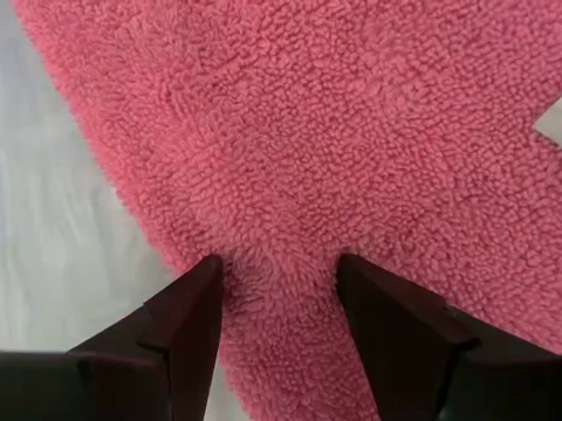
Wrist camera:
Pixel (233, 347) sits 10.5 centimetres from the camera.
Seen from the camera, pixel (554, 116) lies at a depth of 10.3 centimetres.
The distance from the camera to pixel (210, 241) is 10.7 centimetres.
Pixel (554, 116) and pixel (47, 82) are 14.5 centimetres apart.
